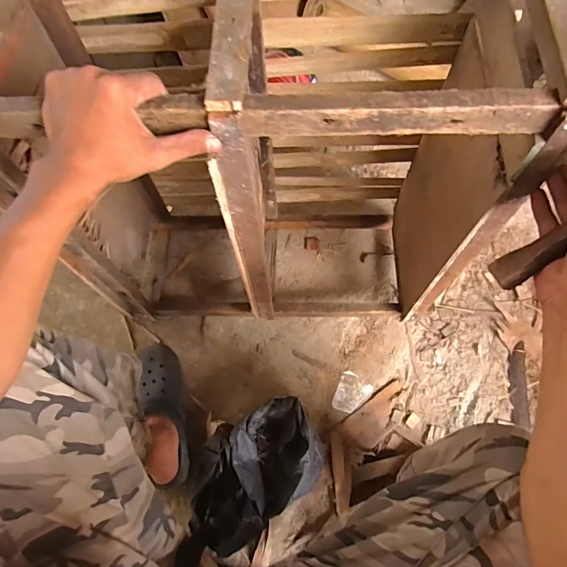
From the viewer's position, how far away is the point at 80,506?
13.81 inches

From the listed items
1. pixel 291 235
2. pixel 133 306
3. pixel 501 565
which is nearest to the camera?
pixel 501 565

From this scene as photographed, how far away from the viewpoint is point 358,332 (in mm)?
856

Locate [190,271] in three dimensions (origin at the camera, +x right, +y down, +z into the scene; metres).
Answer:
(-0.218, -0.023, 0.901)

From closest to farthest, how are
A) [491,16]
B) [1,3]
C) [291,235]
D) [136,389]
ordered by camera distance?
[1,3], [491,16], [136,389], [291,235]

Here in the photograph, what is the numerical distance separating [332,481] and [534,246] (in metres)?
0.576

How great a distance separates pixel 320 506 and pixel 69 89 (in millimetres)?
758

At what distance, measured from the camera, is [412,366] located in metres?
0.831

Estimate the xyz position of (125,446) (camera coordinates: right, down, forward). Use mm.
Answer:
(-177, 184, 414)

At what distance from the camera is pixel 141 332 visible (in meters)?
0.848

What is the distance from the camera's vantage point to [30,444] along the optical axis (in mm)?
320

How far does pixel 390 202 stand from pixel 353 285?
0.760 ft

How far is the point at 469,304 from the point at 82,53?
2.858 feet

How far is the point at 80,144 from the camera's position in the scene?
32.7cm

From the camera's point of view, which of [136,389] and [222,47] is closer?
[222,47]

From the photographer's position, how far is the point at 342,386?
80.0 cm

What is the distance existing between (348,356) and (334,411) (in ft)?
0.400

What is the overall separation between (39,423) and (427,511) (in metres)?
0.366

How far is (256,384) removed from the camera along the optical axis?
0.805 metres

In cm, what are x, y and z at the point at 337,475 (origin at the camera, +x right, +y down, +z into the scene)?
(10.4, 37.9, 72.1)

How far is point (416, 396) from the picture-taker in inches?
31.65

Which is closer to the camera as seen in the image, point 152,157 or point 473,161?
point 152,157
